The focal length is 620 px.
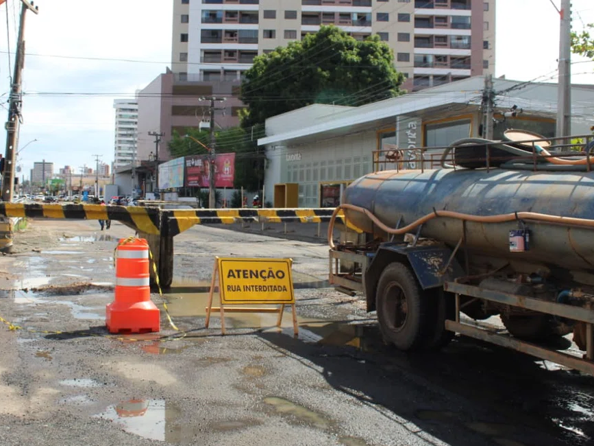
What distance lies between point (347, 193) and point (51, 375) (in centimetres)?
513

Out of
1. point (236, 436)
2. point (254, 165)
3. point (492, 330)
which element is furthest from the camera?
point (254, 165)

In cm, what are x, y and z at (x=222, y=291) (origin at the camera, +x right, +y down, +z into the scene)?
(-98, 89, 811)

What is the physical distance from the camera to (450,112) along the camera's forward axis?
1145 inches

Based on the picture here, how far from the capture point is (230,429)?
466 centimetres

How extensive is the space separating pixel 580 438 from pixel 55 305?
7.71 m

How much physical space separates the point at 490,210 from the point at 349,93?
152ft

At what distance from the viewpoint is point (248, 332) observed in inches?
326

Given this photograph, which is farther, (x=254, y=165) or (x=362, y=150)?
(x=254, y=165)

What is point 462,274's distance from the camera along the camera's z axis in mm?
7066

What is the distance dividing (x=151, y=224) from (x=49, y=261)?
20.4ft

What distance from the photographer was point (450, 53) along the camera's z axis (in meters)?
81.1

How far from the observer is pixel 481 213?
21.6 ft

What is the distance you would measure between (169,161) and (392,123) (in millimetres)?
40853

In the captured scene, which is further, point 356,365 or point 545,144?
point 545,144

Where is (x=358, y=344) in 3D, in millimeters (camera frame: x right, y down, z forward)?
(763, 1505, 7824)

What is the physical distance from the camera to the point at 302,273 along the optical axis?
1520cm

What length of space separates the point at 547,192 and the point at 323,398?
9.31 ft

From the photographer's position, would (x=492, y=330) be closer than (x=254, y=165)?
Yes

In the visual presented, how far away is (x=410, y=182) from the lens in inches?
319

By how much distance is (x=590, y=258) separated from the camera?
18.3 ft

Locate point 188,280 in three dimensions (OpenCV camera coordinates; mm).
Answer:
(-2359, 1254, 13350)

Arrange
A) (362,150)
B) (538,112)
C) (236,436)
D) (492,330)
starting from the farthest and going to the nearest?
(362,150), (538,112), (492,330), (236,436)
